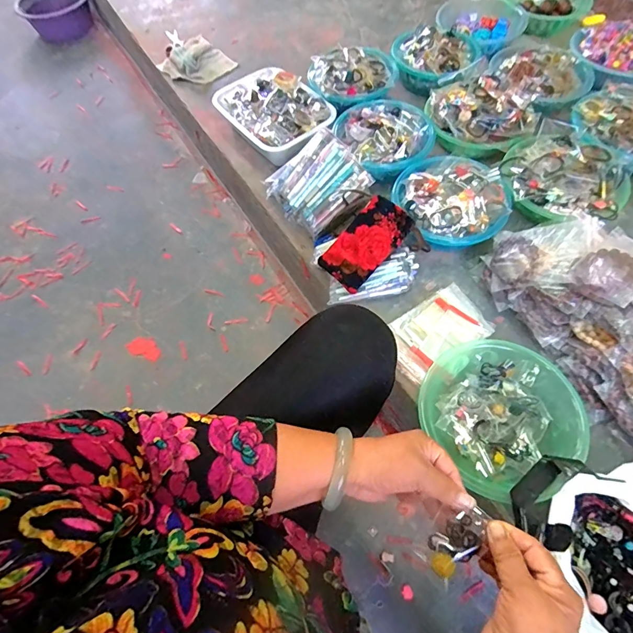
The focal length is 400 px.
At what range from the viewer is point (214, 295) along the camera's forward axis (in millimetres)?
1022

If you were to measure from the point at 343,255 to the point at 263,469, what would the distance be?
46.4 cm

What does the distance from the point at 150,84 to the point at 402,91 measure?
2.795 ft

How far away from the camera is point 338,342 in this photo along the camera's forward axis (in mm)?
453

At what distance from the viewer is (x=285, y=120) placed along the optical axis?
0.926 metres

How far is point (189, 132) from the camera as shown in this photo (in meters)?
1.245

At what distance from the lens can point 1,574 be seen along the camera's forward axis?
0.168 m

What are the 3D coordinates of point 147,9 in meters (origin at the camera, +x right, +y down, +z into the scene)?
(-0.583, -1.062, 1.383)

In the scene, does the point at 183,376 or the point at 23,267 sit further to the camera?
the point at 23,267

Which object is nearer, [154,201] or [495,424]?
[495,424]

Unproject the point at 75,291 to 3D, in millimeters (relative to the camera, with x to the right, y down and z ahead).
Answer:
(-642, -68, 1067)

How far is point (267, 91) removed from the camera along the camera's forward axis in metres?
0.974

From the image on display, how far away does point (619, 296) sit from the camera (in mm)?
593

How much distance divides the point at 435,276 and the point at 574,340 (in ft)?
0.859

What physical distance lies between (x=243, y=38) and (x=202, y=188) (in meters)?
0.494

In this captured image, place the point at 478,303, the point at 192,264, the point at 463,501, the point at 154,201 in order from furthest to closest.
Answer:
the point at 154,201 > the point at 192,264 > the point at 478,303 > the point at 463,501

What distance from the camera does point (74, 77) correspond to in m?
1.505

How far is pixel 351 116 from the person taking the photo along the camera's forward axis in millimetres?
902

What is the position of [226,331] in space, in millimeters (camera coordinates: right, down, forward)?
(-220, 38, 981)

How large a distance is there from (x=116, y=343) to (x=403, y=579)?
79.8cm

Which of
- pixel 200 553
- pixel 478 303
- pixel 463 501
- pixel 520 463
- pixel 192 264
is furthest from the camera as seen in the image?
pixel 192 264

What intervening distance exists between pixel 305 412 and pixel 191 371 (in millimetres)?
574

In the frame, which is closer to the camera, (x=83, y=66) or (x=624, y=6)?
(x=624, y=6)
